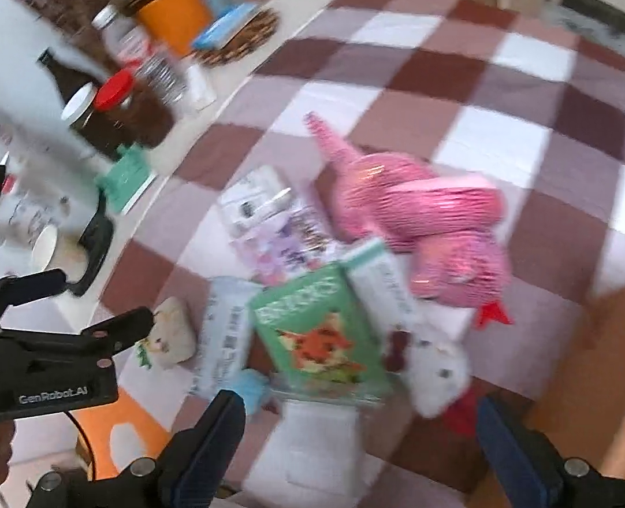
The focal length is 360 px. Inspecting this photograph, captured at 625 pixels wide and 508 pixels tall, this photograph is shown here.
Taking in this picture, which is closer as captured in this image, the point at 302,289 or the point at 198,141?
the point at 302,289

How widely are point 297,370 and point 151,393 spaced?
222mm

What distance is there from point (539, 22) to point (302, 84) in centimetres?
41.3

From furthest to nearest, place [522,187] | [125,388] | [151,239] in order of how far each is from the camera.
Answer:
[151,239] → [125,388] → [522,187]

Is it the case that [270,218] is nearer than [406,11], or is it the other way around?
[270,218]

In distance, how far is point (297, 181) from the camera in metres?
0.42

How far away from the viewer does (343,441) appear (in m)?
0.30

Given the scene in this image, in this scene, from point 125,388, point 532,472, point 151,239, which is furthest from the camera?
point 151,239

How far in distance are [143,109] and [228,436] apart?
52.7cm

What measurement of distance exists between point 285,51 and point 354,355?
0.49 meters

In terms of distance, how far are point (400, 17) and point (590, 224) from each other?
0.44 m

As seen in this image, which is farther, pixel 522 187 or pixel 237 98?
pixel 237 98

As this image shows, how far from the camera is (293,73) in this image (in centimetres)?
49.5

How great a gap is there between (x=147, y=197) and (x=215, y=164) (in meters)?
0.13

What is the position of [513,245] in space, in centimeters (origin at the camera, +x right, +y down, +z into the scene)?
(19.7, -1.2, 31.3)

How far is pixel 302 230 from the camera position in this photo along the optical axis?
13.25 inches

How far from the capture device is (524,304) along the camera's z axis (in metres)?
0.29

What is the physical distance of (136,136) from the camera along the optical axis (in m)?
0.52

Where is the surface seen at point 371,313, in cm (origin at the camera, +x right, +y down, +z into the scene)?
(4.9, 5.0, 29.1)

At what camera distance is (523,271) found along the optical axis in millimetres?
301

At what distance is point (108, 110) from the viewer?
44.7cm

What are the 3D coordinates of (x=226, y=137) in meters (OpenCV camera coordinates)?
(-0.126, -0.168, 0.485)

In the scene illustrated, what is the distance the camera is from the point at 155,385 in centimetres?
38.5
